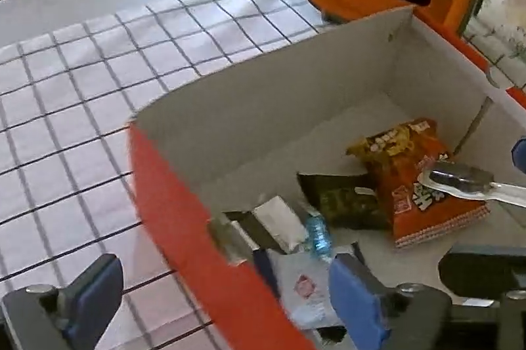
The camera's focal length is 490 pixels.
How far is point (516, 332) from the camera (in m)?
0.073
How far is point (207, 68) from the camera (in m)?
0.482
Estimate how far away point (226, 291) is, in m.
0.267
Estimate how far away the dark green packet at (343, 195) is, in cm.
37.0
